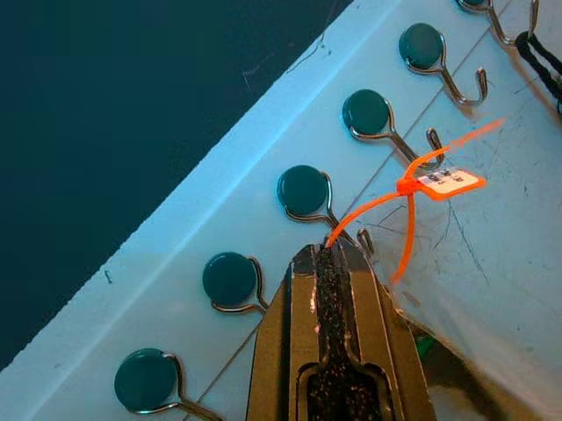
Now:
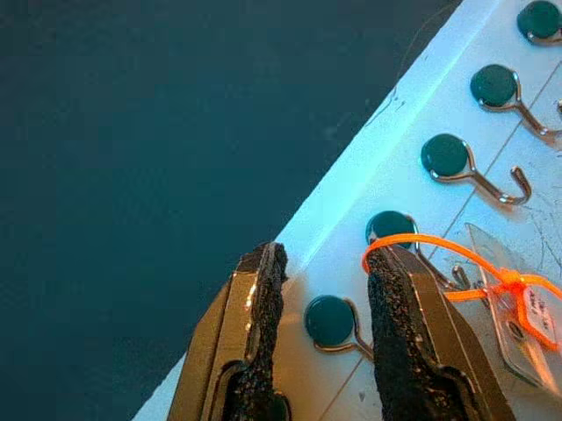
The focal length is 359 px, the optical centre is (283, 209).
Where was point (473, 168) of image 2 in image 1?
[393, 129]
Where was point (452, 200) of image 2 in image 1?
[369, 160]
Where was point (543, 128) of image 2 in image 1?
[461, 97]
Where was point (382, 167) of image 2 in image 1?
[301, 119]
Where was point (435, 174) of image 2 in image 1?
[354, 132]
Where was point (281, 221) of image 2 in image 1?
[184, 168]
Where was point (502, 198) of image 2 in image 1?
[417, 163]
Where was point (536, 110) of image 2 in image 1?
[457, 78]
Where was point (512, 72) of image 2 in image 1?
[439, 34]
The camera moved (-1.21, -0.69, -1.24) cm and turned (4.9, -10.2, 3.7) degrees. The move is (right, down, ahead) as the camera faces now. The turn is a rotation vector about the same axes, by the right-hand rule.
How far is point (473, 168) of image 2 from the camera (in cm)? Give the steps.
Match in image 1: (393, 129)
Lens distortion: small
With the camera's turn undone = (393, 129) rotated by (-4.9, 10.2, -3.7) degrees = (460, 147)
Shift in y = 147 - 168 = -21 px
Pixels from centre = 147 - 209 = -62 px
Depth = (focal length * move down - pixels from centre * move ahead) / shift = (359 * (-0.69) - (-62) * (-1.24)) / (-21) = (-247.71 - 76.88) / (-21) = -324.59 / (-21) = 15.5 cm
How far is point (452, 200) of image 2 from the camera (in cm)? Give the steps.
Match in image 1: (369, 160)
Lens distortion: small
With the camera's turn undone = (369, 160) rotated by (-4.9, 10.2, -3.7) degrees = (437, 181)
Shift in y = 181 - 200 = -19 px
Pixels from centre = 181 - 209 = -28 px
Depth = (focal length * move down - pixels from centre * move ahead) / shift = (359 * (-0.69) - (-28) * (-1.24)) / (-19) = (-247.71 - 34.72) / (-19) = -282.43 / (-19) = 14.9 cm
